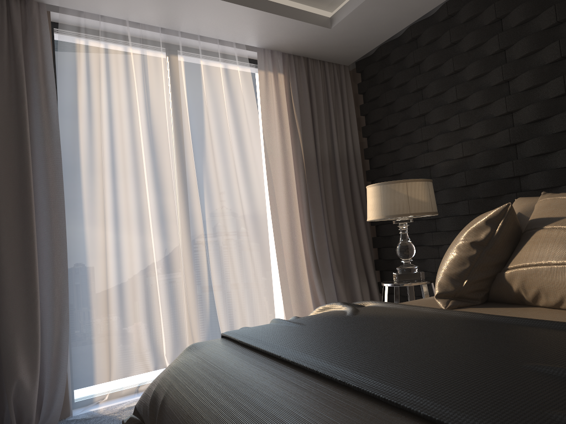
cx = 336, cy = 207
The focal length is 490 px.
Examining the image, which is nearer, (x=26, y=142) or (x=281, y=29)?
(x=26, y=142)

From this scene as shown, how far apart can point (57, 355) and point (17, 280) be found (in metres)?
0.48

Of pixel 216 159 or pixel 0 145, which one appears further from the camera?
pixel 216 159

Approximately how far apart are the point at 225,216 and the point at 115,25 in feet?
4.89

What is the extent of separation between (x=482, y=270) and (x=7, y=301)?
2.41m

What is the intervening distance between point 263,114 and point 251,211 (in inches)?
31.0

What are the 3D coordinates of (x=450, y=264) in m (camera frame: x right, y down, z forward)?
(0.44, 0.22, 1.90)

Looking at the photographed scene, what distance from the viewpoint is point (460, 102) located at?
3.38 metres

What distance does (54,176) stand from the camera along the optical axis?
287 centimetres

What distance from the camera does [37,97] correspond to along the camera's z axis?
285cm

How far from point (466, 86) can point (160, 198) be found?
87.0 inches

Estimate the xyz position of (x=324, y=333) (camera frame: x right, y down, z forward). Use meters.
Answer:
(-0.04, 0.39, 1.51)

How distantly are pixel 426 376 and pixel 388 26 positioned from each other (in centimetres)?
326

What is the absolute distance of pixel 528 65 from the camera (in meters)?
2.88

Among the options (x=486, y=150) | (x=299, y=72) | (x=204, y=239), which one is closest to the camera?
(x=486, y=150)

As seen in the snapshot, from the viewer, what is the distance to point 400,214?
9.69 ft

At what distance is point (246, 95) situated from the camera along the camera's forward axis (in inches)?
152

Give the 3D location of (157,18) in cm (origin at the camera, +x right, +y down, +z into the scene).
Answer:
(-120, -127, 328)

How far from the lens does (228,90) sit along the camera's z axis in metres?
3.77

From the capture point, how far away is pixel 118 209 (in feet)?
10.3

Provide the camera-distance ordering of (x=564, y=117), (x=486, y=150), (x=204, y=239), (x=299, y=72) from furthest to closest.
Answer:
(x=299, y=72) > (x=204, y=239) > (x=486, y=150) > (x=564, y=117)

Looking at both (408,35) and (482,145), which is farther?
(408,35)

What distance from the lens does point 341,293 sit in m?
4.01
